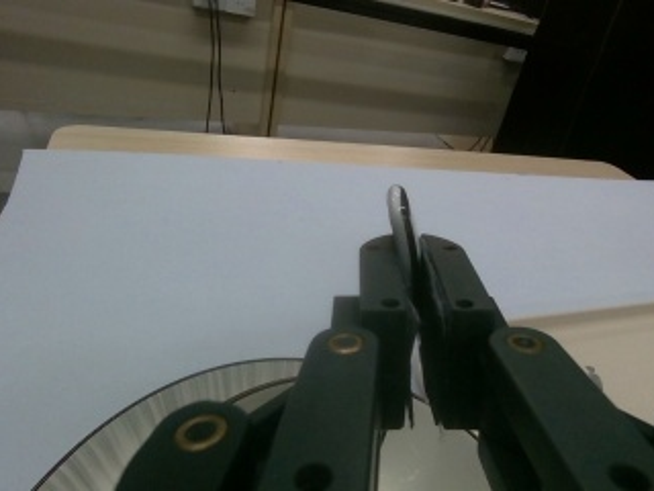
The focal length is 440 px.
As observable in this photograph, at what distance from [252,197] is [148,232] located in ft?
0.288

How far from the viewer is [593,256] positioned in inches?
15.62

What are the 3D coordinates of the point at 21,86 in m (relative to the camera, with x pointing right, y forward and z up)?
(-0.787, 1.201, 0.410)

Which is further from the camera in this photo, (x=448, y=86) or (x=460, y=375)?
(x=448, y=86)

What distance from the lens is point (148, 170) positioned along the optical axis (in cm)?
36.1

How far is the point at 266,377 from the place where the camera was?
0.195 metres

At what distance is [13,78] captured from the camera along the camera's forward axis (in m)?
1.183

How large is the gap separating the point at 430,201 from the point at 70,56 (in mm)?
1172

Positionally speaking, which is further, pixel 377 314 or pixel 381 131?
pixel 381 131

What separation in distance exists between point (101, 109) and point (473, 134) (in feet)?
4.415

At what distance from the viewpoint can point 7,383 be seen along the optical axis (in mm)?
204

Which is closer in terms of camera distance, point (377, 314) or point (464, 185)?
point (377, 314)

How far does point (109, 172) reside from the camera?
1.145ft

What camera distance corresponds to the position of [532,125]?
1.391m

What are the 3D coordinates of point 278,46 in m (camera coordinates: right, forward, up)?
(-0.143, 1.351, 0.604)

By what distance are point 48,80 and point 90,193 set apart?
1118 mm

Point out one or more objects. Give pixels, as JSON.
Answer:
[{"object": "handle", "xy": [399, 209]}]

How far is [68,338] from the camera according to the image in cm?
22.7
